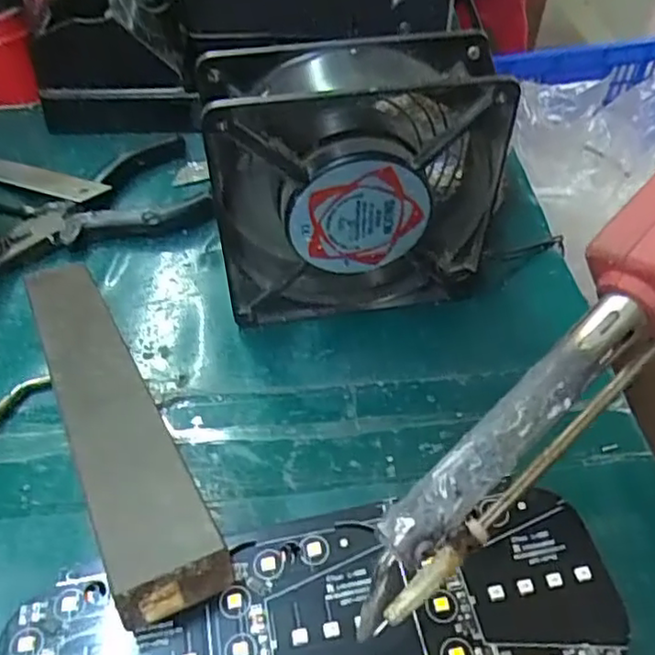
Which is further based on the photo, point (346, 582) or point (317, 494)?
point (317, 494)

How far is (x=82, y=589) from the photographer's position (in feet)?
0.596

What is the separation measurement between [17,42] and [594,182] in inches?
18.99

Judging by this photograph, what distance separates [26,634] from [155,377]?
14.1 cm

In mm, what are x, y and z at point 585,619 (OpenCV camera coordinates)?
(69, 78, 177)

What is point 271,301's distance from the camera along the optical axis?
31.9cm

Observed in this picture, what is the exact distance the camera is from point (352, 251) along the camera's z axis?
295 mm

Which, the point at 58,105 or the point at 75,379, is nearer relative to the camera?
the point at 75,379

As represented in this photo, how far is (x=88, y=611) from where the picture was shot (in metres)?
0.179

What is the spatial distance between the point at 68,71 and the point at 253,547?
32.0 centimetres

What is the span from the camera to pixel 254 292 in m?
0.307

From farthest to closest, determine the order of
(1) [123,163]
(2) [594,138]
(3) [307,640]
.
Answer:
(2) [594,138] → (1) [123,163] → (3) [307,640]

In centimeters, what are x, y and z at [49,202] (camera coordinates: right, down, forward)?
(-15.3, -6.9, 36.3)

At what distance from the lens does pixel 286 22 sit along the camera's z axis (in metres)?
0.434

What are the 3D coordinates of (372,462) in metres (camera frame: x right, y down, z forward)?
(0.019, 0.056, 0.275)

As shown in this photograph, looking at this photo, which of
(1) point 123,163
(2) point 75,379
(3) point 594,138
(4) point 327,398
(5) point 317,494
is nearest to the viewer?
(2) point 75,379

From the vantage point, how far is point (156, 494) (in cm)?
18.8

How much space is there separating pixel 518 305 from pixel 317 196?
0.130 meters

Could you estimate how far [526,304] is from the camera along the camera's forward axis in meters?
0.338

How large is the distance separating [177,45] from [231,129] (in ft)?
0.656

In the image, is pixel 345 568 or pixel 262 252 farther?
pixel 262 252

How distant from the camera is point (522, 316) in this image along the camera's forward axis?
0.333 m

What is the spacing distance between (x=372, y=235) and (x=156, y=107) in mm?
200
